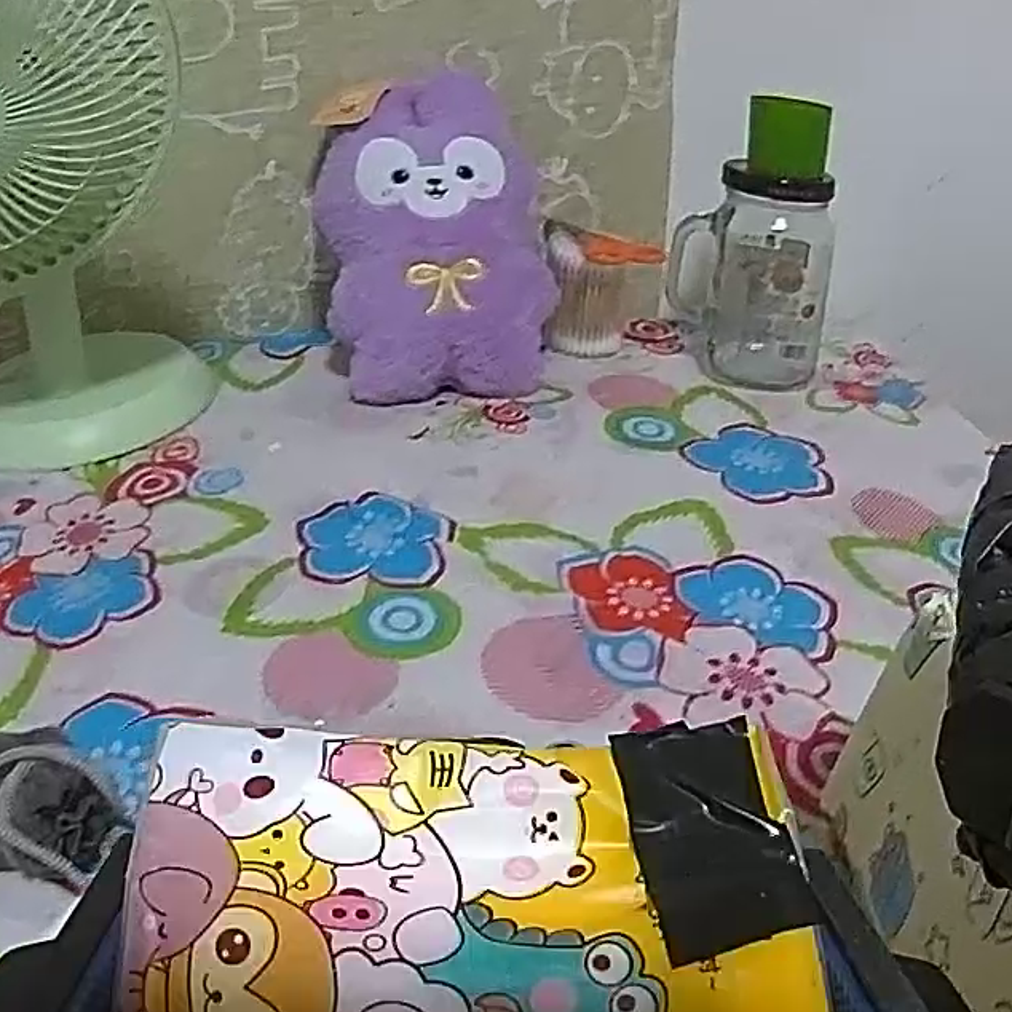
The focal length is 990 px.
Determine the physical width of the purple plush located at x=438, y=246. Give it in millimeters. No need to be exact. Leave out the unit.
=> 131
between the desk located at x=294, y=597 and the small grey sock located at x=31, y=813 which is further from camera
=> desk
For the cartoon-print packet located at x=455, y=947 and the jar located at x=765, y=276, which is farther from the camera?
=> jar
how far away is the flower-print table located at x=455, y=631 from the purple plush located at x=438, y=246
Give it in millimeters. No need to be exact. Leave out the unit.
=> 265
